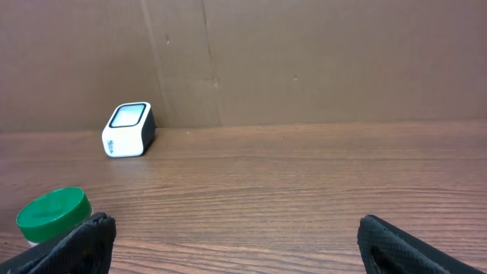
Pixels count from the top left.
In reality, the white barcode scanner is 11.2 cm wide.
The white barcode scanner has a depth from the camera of 53.2 cm.
